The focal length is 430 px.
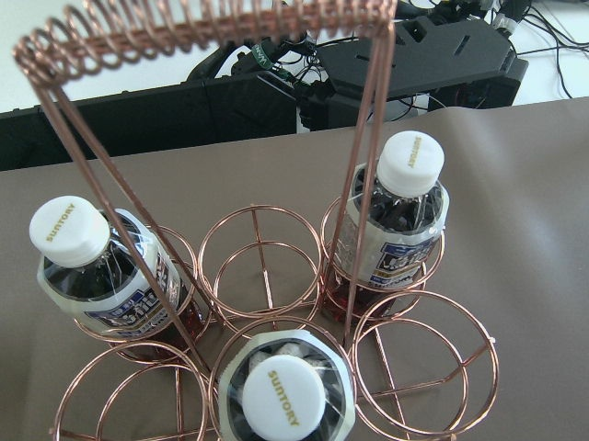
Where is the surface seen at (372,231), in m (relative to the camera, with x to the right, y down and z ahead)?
(0.045, 0.005, 0.250)

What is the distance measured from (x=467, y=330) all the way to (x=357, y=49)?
1.235 feet

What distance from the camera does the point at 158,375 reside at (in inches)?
14.26

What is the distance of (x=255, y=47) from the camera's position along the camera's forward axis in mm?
634

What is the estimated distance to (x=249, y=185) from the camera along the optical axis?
46.7 centimetres

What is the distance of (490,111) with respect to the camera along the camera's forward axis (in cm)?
51.9

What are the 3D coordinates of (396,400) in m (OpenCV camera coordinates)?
(0.082, 0.144, 0.348)

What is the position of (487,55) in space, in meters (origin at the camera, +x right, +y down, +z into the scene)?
(0.245, -0.213, 0.544)

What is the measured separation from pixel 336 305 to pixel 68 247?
0.729 feet

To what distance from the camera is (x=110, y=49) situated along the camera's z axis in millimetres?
111

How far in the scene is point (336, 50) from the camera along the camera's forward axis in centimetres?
55.9

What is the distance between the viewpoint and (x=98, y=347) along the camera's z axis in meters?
0.375

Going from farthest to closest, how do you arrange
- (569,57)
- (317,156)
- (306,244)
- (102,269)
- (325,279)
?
1. (569,57)
2. (317,156)
3. (306,244)
4. (325,279)
5. (102,269)

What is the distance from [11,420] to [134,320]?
191 mm

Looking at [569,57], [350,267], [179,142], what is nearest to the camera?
[350,267]

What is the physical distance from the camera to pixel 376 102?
0.147 m

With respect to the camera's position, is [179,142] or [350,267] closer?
[350,267]

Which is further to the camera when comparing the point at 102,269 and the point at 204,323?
the point at 204,323

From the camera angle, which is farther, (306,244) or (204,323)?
(306,244)

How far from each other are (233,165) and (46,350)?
0.836 feet

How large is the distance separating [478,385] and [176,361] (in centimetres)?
24.6

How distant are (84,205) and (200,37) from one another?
13.4 cm

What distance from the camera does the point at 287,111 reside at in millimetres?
557
